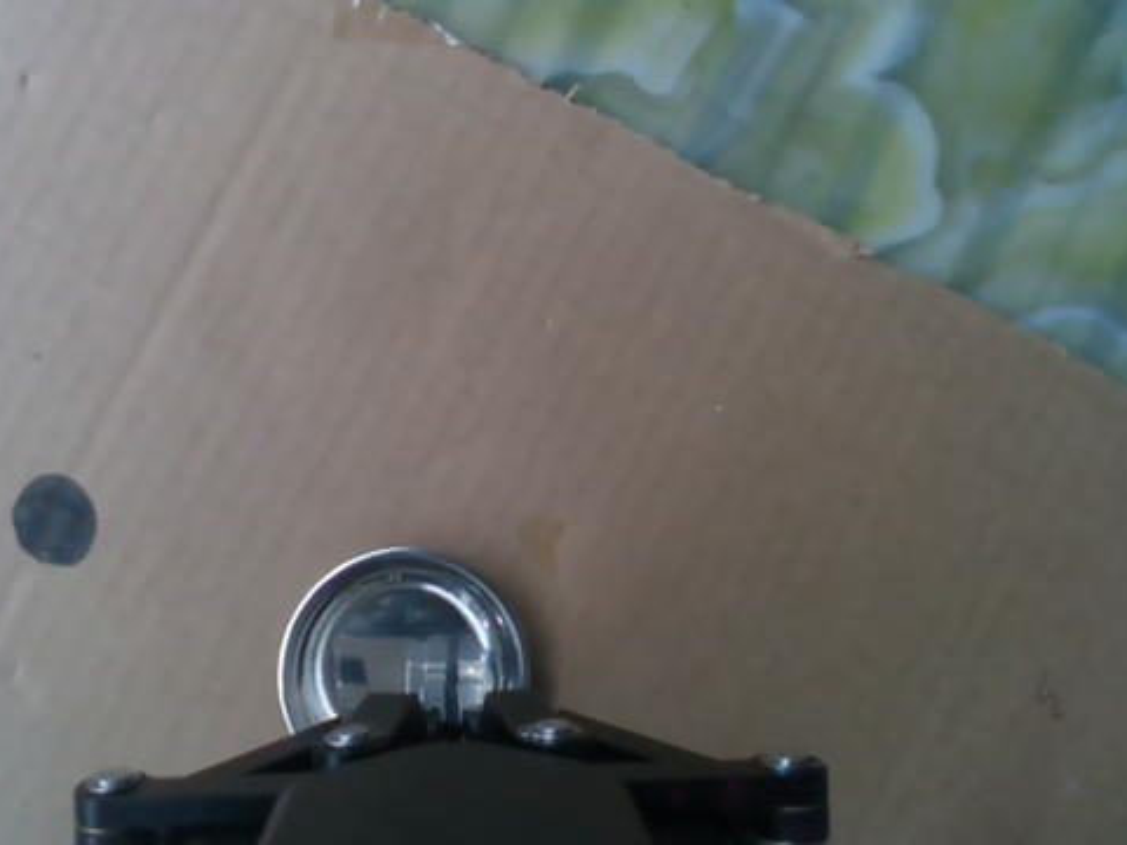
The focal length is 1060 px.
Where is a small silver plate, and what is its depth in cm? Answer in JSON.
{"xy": [405, 625], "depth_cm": 26.4}
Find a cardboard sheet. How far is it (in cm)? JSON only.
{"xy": [233, 266], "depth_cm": 27.8}
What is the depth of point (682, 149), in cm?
29.0
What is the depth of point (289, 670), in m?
0.264
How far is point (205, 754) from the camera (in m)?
0.275
